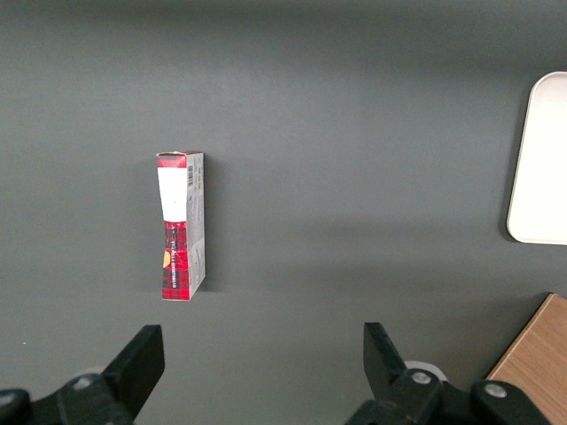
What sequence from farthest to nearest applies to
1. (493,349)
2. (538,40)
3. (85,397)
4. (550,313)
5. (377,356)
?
(493,349) > (550,313) > (538,40) > (377,356) > (85,397)

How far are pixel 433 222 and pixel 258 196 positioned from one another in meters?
0.28

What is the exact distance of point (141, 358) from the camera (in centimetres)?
12.0

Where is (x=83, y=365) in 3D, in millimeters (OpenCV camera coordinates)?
(-363, 266, 613)

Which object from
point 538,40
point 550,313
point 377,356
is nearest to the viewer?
point 377,356

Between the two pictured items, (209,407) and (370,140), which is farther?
(209,407)

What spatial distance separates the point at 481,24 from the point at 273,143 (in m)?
0.34

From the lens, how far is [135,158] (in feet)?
1.69

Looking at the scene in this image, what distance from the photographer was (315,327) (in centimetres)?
57.6

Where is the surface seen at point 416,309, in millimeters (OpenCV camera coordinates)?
(218, 154, 572)

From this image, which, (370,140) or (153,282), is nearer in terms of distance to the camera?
(370,140)

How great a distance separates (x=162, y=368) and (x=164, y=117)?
0.44m

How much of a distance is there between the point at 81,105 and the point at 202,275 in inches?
12.09

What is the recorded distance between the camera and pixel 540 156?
51.8 cm

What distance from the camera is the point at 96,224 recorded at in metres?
0.54

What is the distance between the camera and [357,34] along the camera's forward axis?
48.1cm

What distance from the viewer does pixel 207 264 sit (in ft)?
1.82

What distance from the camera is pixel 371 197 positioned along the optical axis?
1.741 feet

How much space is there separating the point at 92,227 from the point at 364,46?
491 millimetres

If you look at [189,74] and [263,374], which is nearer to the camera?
[189,74]

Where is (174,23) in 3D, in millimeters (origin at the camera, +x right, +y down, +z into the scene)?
(-157, -271, 478)

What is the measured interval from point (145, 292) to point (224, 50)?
15.52 inches

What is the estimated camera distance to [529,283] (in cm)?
56.3
